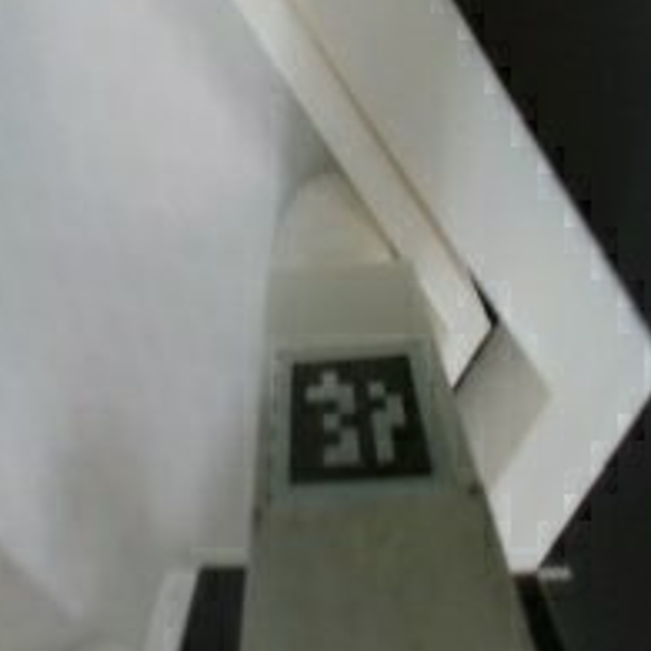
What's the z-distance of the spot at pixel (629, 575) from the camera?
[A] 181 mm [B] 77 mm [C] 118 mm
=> A
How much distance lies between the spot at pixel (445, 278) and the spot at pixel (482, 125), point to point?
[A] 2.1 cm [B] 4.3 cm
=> A
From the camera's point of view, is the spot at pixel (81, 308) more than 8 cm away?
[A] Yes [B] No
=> A
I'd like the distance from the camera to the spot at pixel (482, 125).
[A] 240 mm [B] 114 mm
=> B
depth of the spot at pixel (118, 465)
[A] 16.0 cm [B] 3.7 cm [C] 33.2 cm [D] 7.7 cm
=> A
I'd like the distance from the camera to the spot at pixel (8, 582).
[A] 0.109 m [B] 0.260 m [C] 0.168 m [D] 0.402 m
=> C
